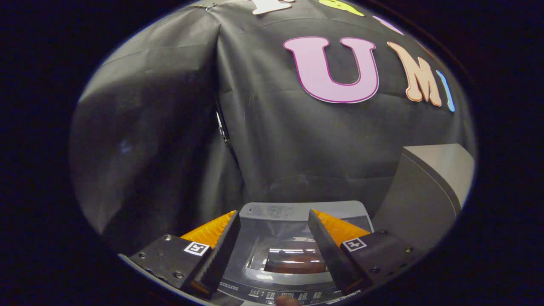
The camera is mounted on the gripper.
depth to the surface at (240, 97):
10.9 inches
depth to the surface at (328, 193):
14.5 inches
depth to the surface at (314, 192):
14.8 inches
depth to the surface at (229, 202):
14.9 inches
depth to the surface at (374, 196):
13.1 inches
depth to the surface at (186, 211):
10.4 inches
